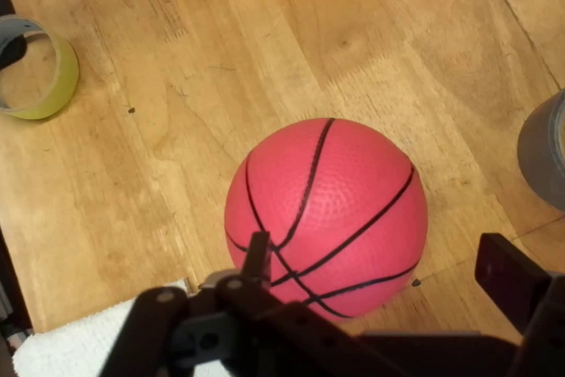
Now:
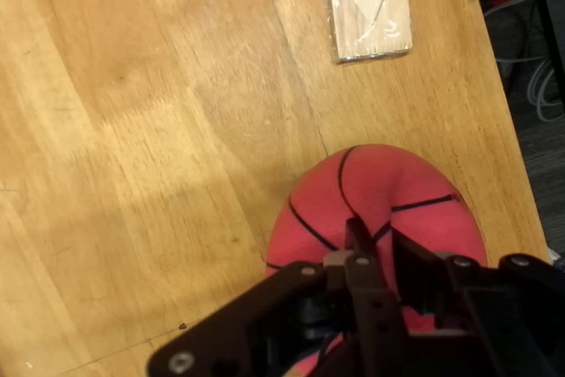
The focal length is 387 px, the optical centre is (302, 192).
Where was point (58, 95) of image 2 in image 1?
[291, 65]
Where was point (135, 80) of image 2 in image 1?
[357, 43]
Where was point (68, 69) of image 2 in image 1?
[299, 43]
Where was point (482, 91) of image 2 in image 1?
out of view
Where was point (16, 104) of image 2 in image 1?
[257, 78]
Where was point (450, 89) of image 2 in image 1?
out of view
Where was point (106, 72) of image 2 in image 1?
[331, 40]
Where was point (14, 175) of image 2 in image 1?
[253, 138]
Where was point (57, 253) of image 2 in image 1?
hidden
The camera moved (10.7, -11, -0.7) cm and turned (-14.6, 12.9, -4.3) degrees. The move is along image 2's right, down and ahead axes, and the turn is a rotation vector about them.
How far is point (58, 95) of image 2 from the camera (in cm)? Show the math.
Same point in image 1: (291, 65)
Lens distortion: small
Without the rotation = (291, 65) rotated by (14.6, -12.9, 4.3) degrees = (209, -68)
Shift in y = -68 − 95 = -163 px
Pixels from centre = -68 − 192 = -260 px
Depth = (focal length × move down − pixels from centre × move ahead) ÷ shift = (387 × (-11) − (-260) × (-0.7)) ÷ (-163) = (-4257 − 182) ÷ (-163) = -4439 ÷ (-163) = 27.2 cm
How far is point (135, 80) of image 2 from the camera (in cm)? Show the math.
Same point in image 1: (357, 43)
Lens distortion: small
Without the rotation = (357, 43) rotated by (14.6, -12.9, 4.3) degrees = (287, -81)
Shift in y = -81 − 80 = -161 px
Pixels from centre = -81 − 192 = -273 px
Depth = (focal length × move down − pixels from centre × move ahead) ÷ shift = (387 × (-11) − (-273) × (-0.7)) ÷ (-161) = (-4257 − 191.1) ÷ (-161) = -4448.1 ÷ (-161) = 27.6 cm
